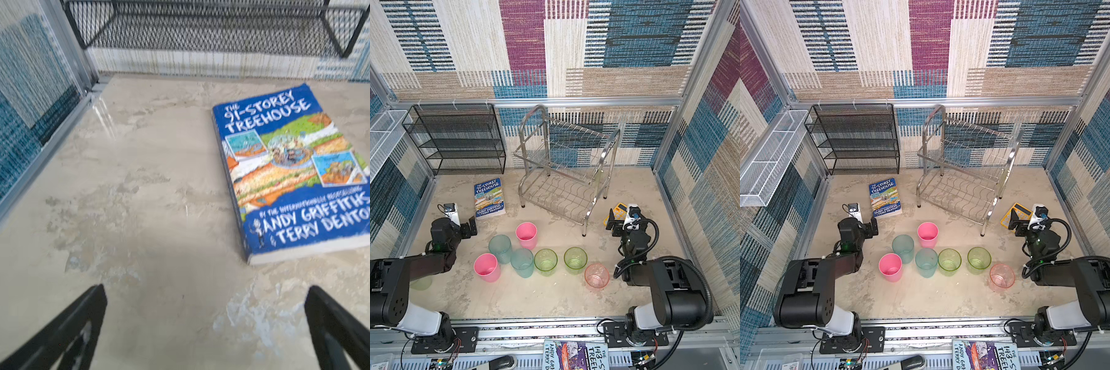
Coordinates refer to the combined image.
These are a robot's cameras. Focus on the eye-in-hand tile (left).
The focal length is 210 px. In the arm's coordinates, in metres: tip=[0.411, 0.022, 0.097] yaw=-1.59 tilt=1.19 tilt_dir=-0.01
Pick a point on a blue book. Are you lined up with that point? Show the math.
Blue book: at (298, 172)
Going straight down, the gripper lands at: (204, 328)
Gap right in the picture ≈ 0.095 m
Gap up in the picture ≈ 0.114 m
Picture right, in the arm's axes = (cos(yaw), sin(yaw)) = (cos(-1.59), sin(-1.59)) = (-0.019, -1.000)
Picture up, in the arm's axes = (-sin(yaw), cos(yaw)) = (1.000, -0.019)
Move = gap right * picture right + gap up * picture up = 0.095 * (-0.019, -1.000) + 0.114 * (1.000, -0.019) = (0.112, -0.097) m
Goal = tip + move = (0.411, 0.022) + (0.112, -0.097) = (0.523, -0.075) m
Distance to move = sqrt(0.112^2 + (-0.097)^2) = 0.148 m
Lined up (within 0.02 m)? 0.148 >= 0.02, so no
